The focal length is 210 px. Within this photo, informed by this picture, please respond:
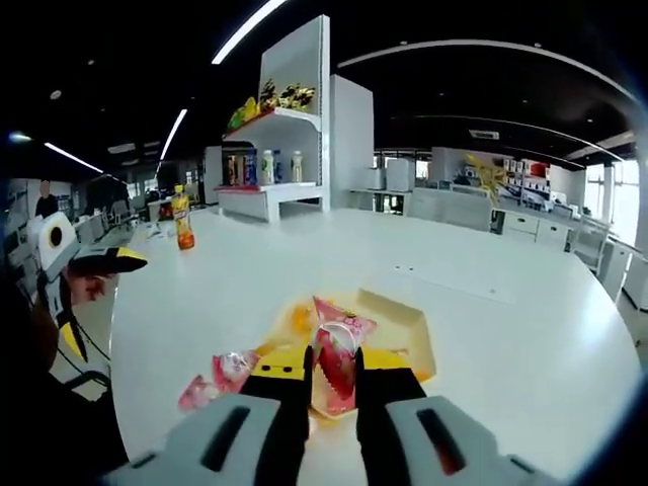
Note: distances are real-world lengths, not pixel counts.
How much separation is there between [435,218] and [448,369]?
2.996 ft

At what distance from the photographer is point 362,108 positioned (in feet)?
9.65

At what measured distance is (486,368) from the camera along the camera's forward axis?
18.3cm

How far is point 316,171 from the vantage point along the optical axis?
43.17 inches

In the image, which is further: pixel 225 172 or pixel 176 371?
pixel 225 172

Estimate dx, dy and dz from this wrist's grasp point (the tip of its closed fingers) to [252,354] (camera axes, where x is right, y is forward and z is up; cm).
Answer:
(-10.8, 9.1, -7.8)

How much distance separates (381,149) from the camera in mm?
5752

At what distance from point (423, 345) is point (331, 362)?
0.17m

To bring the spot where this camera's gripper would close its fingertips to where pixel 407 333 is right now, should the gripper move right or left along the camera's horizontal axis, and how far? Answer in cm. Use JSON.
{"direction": "right", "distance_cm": 8.9}

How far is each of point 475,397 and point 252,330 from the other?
1.007 feet

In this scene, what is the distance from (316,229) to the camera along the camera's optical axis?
810mm

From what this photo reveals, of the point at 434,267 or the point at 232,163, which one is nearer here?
the point at 434,267

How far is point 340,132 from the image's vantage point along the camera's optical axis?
102.83 inches

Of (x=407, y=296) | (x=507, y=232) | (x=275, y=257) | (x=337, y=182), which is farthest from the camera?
(x=337, y=182)

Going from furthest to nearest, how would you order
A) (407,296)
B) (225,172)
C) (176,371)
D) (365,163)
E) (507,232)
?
(225,172)
(365,163)
(507,232)
(407,296)
(176,371)

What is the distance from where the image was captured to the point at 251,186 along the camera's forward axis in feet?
2.98

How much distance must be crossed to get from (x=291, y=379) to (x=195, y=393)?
0.17m

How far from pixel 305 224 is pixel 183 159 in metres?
6.60

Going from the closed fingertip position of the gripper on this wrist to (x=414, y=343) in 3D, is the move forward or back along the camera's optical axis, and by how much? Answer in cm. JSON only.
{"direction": "forward", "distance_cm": 10.6}

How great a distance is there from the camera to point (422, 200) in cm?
101.8

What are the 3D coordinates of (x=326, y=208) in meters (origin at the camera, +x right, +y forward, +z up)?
(-0.038, 1.173, 0.198)

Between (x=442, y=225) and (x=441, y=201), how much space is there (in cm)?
15.1

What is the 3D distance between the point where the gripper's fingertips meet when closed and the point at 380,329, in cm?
17.0

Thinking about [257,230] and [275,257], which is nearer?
[275,257]

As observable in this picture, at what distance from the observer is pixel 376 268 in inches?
18.97

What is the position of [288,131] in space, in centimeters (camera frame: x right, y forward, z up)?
(-26.0, 108.3, 64.6)

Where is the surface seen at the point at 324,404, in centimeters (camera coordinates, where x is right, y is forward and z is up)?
(-0.8, 14.9, -14.2)
